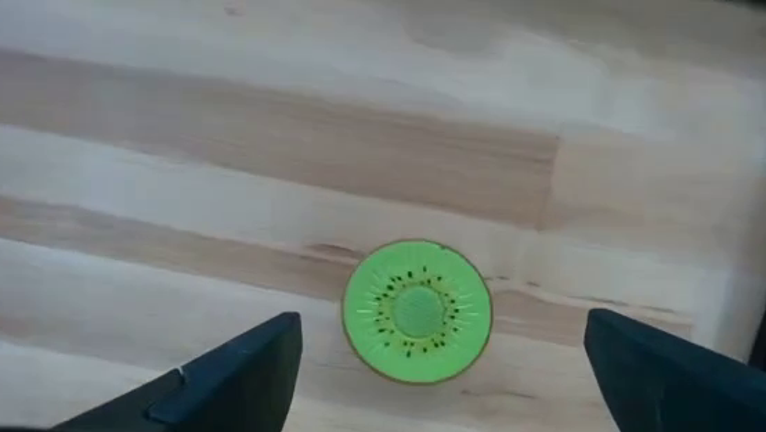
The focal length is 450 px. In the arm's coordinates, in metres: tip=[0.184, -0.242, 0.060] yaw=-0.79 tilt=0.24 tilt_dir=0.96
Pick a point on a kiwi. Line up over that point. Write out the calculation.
Kiwi: at (418, 310)
Spot straight below the gripper: (446, 290)
Offset right in the picture: about -0.009 m
Offset up in the picture: about -0.006 m
Picture right, in the arm's axes = (cos(yaw), sin(yaw)) = (cos(-0.79), sin(-0.79)) = (0.704, -0.710)
Picture up, in the arm's axes = (-sin(yaw), cos(yaw)) = (0.710, 0.704)
Move = offset right * picture right + offset up * picture up = -0.009 * (0.704, -0.710) + (-0.006) * (0.710, 0.704) = (-0.011, 0.002) m
Target = tip + move = (0.184, -0.242) + (-0.011, 0.002) = (0.173, -0.240) m
Distance to move = sqrt((-0.011)^2 + 0.002^2) = 0.011 m
Already lined up (within 0.02 m)? 0.011 < 0.02, so yes
